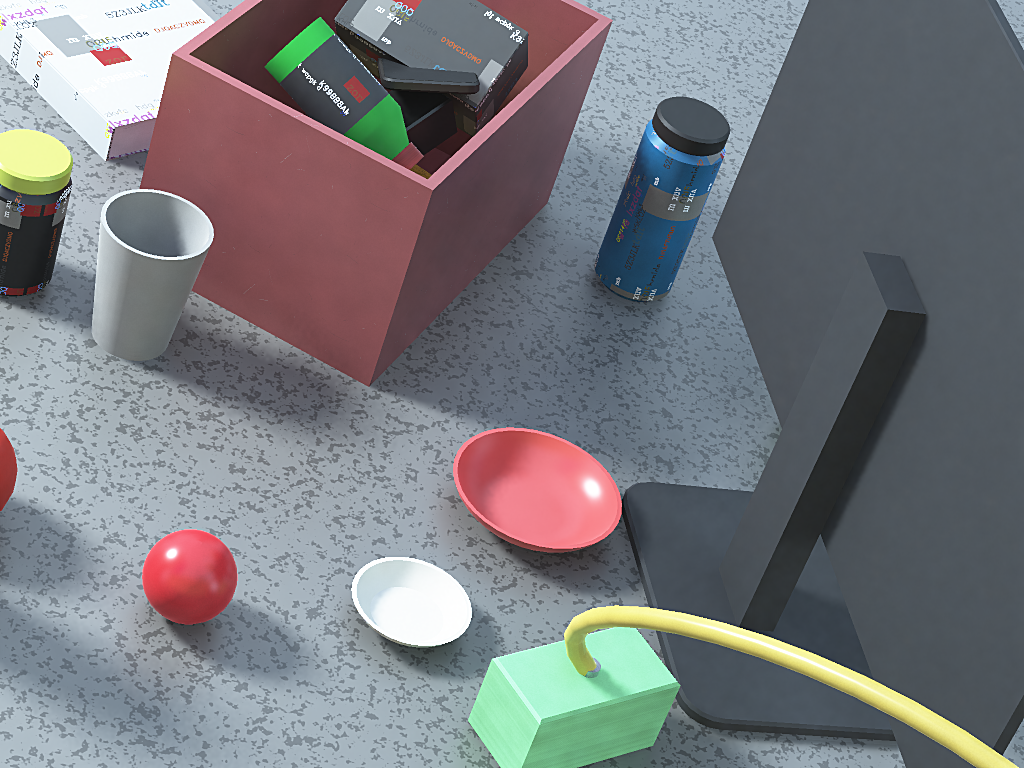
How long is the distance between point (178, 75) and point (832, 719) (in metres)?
0.600

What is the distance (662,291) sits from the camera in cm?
200.1

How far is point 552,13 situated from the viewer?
6.494ft

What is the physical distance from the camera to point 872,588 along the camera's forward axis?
1.619 meters

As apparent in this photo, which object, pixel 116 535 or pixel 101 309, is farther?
pixel 101 309

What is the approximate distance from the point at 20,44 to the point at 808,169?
61.4 centimetres

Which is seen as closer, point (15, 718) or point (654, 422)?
point (15, 718)

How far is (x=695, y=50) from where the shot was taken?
2316 millimetres

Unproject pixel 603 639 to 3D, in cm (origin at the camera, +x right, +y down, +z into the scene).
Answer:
(5.5, 15.4, 162.4)

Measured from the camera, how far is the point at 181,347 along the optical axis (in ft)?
5.957

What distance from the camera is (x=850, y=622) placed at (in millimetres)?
1776

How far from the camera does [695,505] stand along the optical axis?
1.825 m

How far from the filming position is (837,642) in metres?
1.757

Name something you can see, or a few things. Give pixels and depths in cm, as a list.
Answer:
- bowl [411,602]: 168.1 cm
- box [441,46]: 189.2 cm

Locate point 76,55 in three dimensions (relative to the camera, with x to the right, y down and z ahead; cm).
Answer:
(-32.3, -24.3, 199.1)

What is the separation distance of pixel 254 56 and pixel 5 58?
0.231m

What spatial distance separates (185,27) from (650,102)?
404 mm

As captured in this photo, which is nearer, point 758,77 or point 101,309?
point 101,309
